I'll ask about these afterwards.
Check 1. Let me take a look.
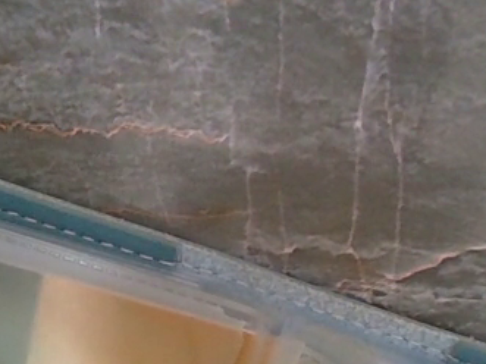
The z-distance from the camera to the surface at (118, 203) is 86 mm.
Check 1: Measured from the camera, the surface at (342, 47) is 76 mm away.
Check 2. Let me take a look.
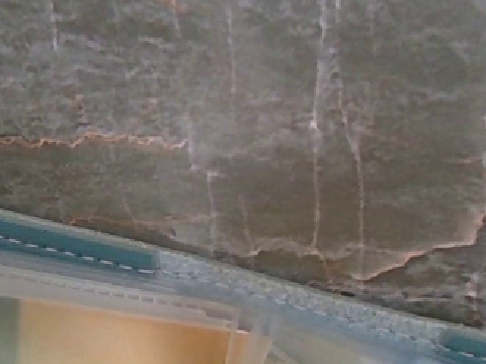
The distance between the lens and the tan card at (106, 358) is 89 mm.
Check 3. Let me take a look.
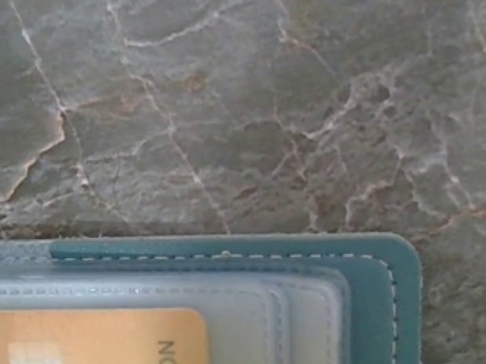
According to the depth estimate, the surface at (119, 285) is 87 mm from the camera.
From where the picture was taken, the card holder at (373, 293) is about 83 mm away.
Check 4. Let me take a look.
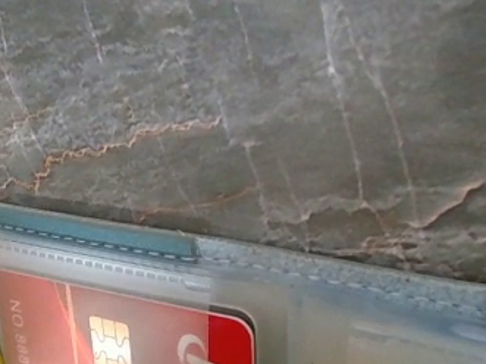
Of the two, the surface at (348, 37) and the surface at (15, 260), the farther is the surface at (15, 260).
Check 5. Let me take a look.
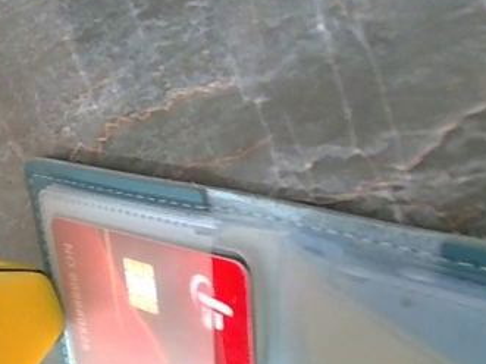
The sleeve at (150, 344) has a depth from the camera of 112 mm.
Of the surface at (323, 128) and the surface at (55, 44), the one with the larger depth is the surface at (55, 44).
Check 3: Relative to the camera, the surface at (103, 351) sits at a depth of 86 mm.
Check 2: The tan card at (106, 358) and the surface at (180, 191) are 30 mm apart.
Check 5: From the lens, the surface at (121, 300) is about 116 mm away.
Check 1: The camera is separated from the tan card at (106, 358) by 88 mm.
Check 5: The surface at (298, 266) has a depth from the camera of 87 mm.
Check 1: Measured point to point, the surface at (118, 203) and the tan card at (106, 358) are 25 mm apart.
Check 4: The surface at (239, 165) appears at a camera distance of 85 mm.
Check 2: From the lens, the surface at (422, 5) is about 71 mm away.
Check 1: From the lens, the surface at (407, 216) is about 81 mm away.
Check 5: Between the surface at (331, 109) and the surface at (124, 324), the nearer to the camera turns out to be the surface at (331, 109).
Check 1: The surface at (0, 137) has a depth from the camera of 86 mm.
